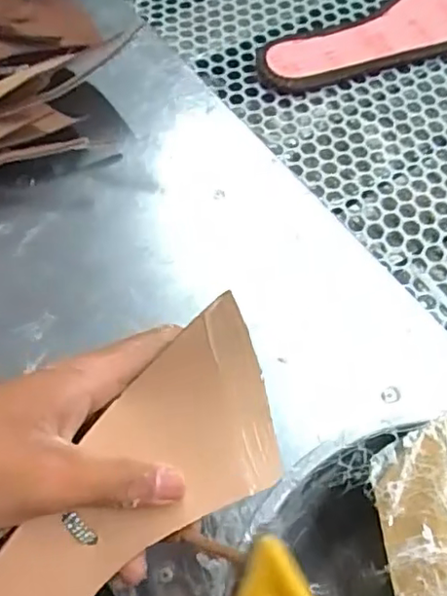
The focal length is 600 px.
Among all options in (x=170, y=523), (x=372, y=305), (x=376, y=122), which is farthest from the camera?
(x=376, y=122)

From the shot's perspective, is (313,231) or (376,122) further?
(376,122)

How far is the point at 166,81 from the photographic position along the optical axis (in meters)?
0.498

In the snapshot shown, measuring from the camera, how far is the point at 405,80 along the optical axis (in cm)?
52.0

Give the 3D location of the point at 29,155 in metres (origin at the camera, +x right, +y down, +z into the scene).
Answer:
(-0.134, -0.098, 0.431)

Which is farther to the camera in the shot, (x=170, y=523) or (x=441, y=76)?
(x=441, y=76)

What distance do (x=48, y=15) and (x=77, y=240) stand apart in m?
0.216

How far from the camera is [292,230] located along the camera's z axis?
416 millimetres

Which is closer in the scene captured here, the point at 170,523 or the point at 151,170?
the point at 170,523

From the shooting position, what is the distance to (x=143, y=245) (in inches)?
16.33

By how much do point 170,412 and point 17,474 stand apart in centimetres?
7.1

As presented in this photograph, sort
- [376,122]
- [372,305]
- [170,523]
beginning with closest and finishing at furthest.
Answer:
[170,523], [372,305], [376,122]

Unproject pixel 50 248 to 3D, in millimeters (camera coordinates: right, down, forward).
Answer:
(-118, -33, 418)

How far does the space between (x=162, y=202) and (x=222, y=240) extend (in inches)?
2.15

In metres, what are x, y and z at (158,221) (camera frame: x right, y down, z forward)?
(-0.045, -0.053, 0.424)

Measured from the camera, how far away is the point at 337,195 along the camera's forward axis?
45.1 cm

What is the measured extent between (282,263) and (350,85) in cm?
20.2

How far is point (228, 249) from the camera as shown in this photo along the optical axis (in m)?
0.410

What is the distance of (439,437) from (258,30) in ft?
1.410

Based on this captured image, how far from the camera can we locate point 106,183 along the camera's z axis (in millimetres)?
448

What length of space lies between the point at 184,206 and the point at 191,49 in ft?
0.644

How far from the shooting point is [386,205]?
44.7cm

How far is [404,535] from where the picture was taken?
0.252 metres
